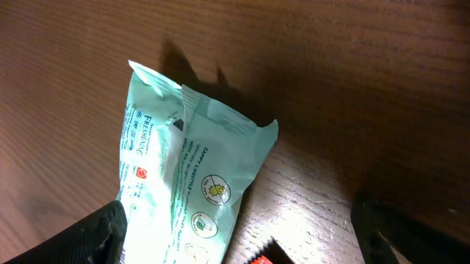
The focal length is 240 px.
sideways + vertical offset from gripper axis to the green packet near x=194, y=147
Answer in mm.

15 millimeters left, 24 millimeters up

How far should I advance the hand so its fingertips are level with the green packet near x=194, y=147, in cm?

1.4 centimeters

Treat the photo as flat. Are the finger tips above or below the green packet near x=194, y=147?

below

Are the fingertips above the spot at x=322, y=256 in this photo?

yes

